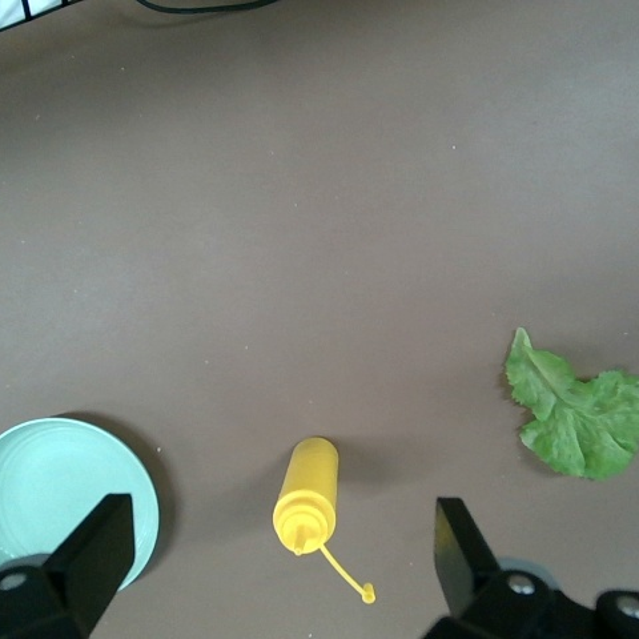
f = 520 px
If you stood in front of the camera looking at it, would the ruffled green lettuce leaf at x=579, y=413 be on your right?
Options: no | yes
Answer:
no
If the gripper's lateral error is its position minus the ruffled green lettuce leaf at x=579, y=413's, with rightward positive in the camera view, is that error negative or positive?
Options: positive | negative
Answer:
negative
